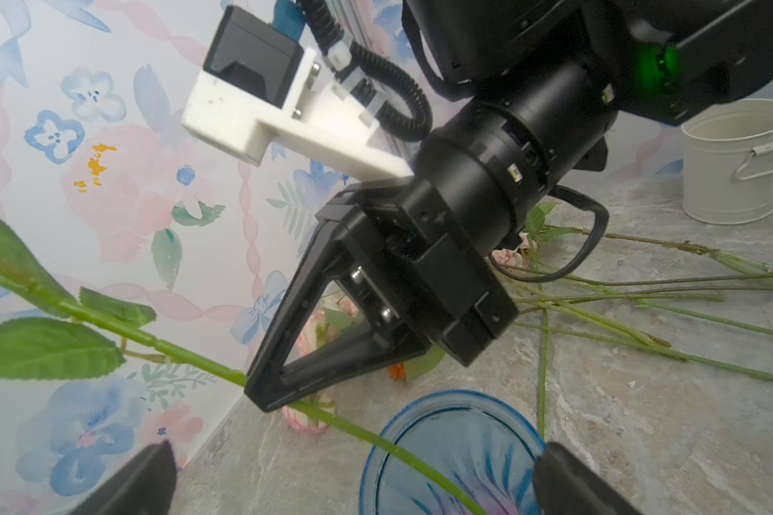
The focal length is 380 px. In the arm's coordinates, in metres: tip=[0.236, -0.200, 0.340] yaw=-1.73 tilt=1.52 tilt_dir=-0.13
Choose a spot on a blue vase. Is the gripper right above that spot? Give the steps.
Blue vase: at (457, 428)
Spot straight below the gripper: below the picture
Offset right in the picture ≈ 0.010 m
Offset up in the picture ≈ 0.087 m
Picture right, in the arm's axes = (cos(yaw), sin(yaw)) = (cos(-1.73), sin(-1.73)) = (-0.159, -0.987)
Picture up, in the arm's axes = (-sin(yaw), cos(yaw)) = (0.987, -0.159)
Move = offset right × picture right + offset up × picture up = 0.010 × (-0.159, -0.987) + 0.087 × (0.987, -0.159) = (0.084, -0.024) m
New position = tip + move = (0.236, -0.200) + (0.084, -0.024) = (0.320, -0.224) m
Length of the move = √(0.084² + (-0.024)²) = 0.087 m
Lined up (within 0.02 m)? 0.087 ≥ 0.02, so no
